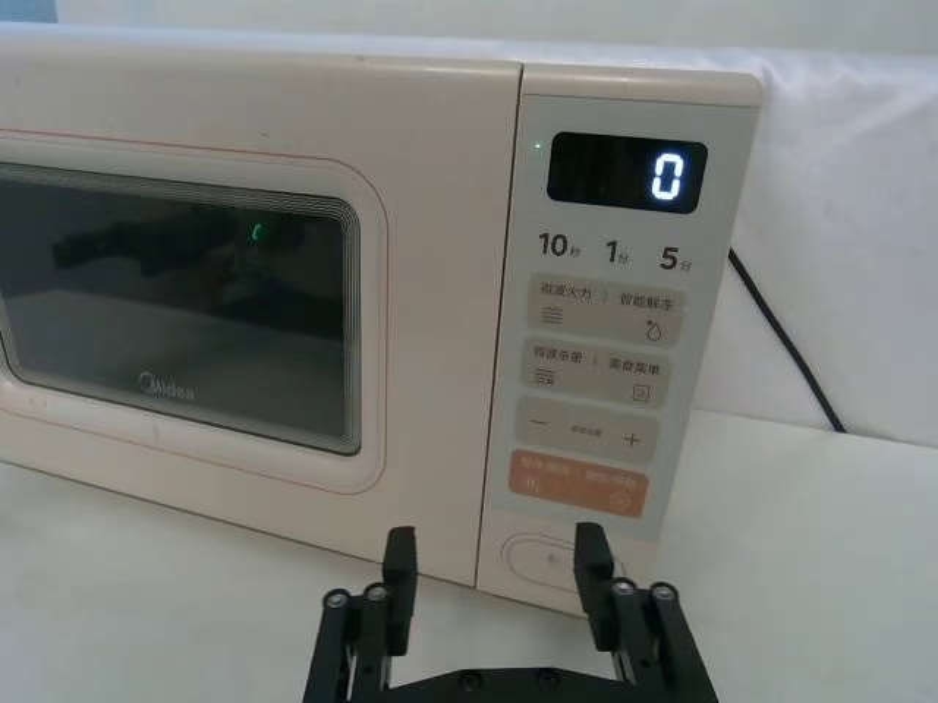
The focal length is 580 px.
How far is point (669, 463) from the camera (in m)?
0.24
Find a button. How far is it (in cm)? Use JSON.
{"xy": [560, 554], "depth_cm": 26.7}
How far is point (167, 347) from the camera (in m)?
0.30
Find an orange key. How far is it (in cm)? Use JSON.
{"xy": [582, 488], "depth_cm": 25.1}
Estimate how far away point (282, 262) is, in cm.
26.0
